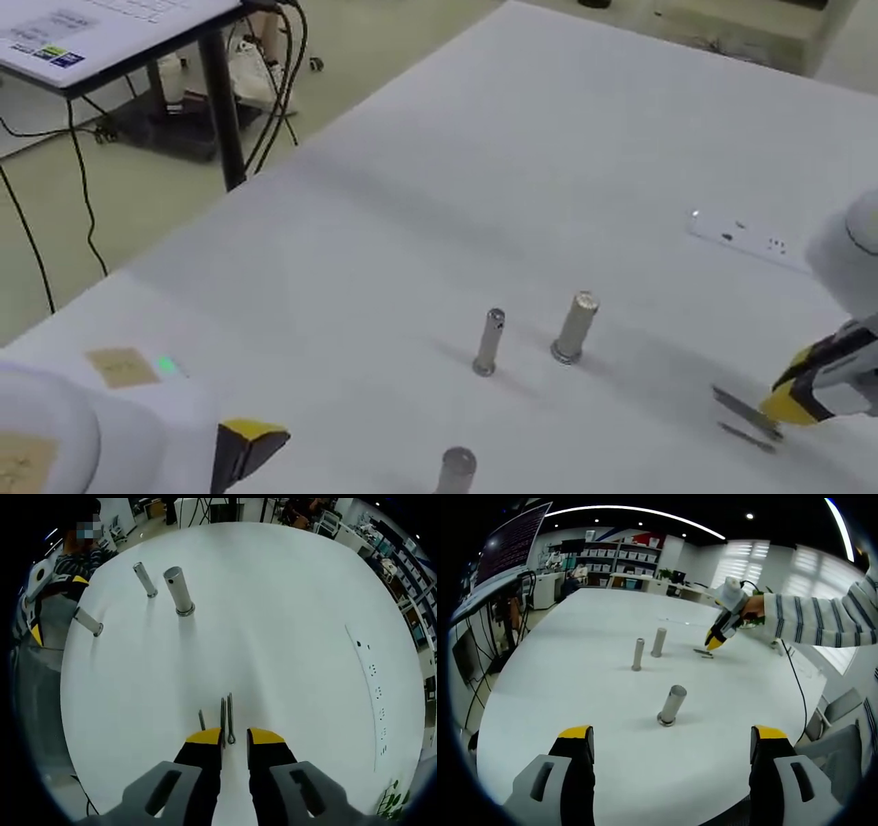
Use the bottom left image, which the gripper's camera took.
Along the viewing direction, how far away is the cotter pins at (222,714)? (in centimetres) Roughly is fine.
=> 14 cm
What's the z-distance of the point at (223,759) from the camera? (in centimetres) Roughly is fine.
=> 12 cm
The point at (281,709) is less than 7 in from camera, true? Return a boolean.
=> True
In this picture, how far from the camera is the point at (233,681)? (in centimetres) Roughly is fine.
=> 15 cm
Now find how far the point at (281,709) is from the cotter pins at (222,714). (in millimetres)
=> 62 mm
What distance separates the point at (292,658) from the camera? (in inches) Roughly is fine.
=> 6 in
